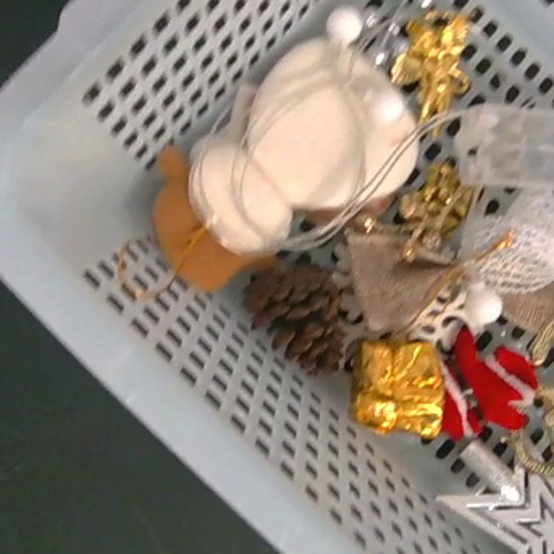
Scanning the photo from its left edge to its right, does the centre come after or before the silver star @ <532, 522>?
before

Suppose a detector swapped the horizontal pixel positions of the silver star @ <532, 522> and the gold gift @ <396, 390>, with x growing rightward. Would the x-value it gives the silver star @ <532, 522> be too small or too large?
too small

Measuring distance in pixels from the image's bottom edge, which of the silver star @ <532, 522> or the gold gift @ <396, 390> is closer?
the silver star

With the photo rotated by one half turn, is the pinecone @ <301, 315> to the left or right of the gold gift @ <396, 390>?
right

